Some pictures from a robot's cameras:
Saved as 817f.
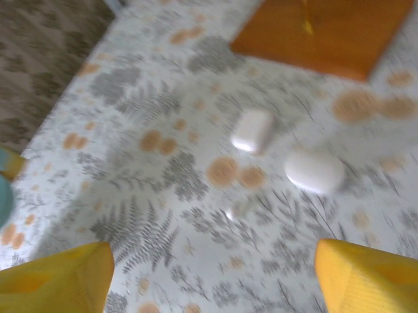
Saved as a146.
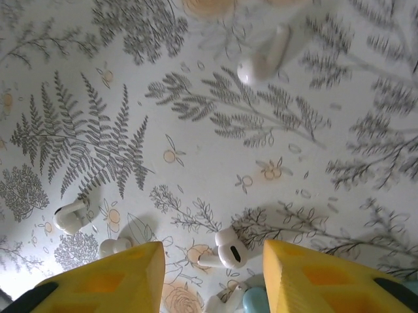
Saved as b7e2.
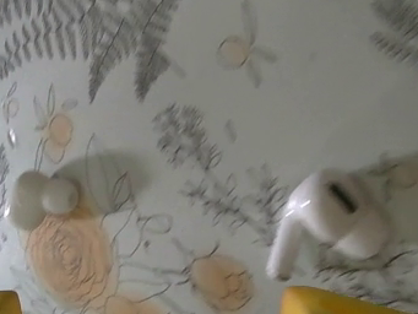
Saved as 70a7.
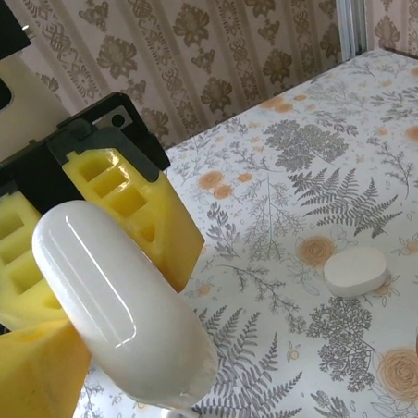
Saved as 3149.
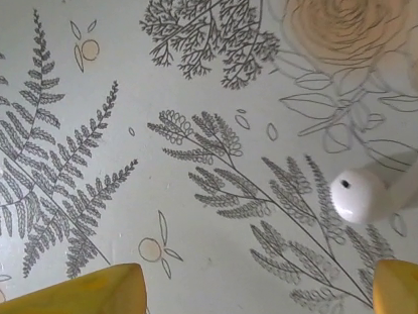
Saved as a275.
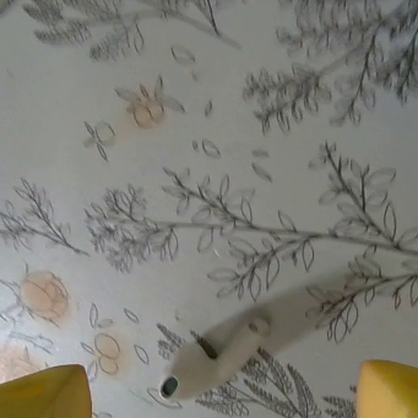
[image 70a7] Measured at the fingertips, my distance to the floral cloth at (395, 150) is 17.5 inches.
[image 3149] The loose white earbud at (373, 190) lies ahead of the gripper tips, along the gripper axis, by 0.9 inches.
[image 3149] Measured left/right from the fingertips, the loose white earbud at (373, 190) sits 1.3 inches right.
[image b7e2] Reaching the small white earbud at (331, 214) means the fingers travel 1.7 inches right, 0.2 inches up and 1.0 inches forward.
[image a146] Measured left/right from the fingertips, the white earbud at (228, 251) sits 0.3 inches right.
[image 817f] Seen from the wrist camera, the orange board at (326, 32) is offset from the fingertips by 6.1 inches right.
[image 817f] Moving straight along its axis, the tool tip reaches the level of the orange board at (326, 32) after 11.8 inches.
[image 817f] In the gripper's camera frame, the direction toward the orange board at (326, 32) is up.
